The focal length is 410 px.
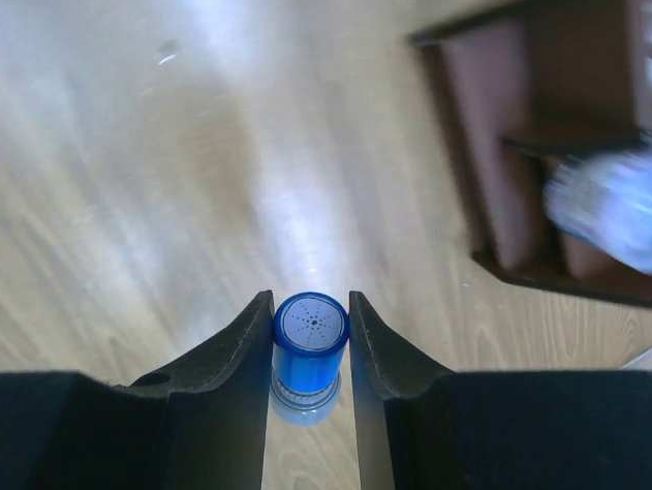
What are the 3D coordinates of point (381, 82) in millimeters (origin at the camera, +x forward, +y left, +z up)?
(279, -38, 112)

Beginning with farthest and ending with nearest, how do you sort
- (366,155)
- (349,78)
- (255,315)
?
1. (366,155)
2. (349,78)
3. (255,315)

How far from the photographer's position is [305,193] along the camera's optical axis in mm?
293

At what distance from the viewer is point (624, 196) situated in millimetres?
196

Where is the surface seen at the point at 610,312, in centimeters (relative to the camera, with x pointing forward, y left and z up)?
(41.3, -29.4, -7.0)

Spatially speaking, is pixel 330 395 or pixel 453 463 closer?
pixel 453 463

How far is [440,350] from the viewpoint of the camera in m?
0.37

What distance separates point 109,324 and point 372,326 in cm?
25.2

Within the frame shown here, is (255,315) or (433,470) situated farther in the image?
(255,315)

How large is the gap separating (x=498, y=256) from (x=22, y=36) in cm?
33.1

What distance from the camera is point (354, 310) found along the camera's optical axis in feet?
0.40

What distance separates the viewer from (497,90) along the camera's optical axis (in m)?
0.25

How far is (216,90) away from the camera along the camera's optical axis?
0.26m

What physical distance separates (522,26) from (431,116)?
0.08 metres

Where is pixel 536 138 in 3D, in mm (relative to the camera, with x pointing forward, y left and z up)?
(234, -123, 62)

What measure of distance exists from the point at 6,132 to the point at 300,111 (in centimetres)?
17.5

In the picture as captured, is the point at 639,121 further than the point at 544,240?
No

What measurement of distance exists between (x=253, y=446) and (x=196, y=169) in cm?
21.1

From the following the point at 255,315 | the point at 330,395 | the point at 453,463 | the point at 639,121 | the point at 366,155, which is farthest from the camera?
the point at 366,155

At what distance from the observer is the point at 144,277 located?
0.28m

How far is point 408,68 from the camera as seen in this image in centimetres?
28.0

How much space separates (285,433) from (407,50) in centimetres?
32.9

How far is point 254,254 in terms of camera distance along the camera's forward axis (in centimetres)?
29.9
